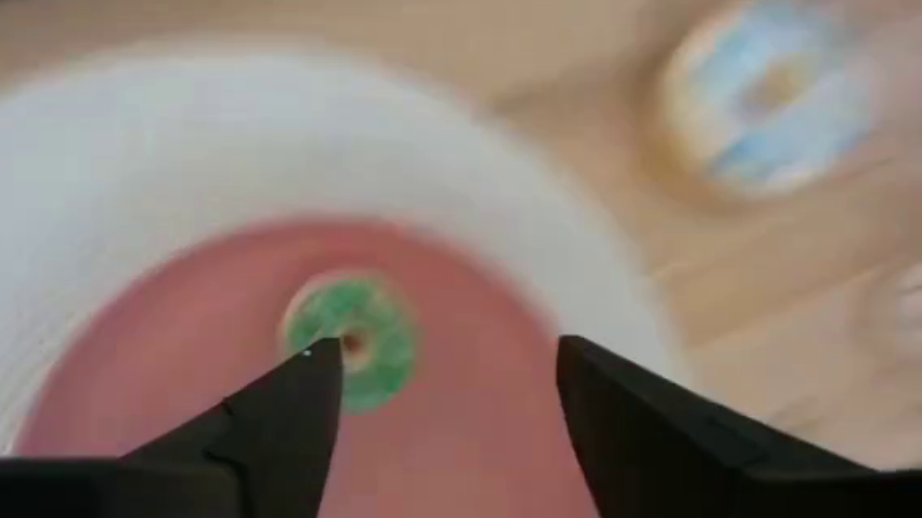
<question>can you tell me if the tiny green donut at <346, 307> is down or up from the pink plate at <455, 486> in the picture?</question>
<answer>Up</answer>
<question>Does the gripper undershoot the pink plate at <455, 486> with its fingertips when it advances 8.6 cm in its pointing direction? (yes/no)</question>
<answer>No</answer>
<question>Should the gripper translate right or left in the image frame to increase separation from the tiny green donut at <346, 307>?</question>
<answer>Right</answer>
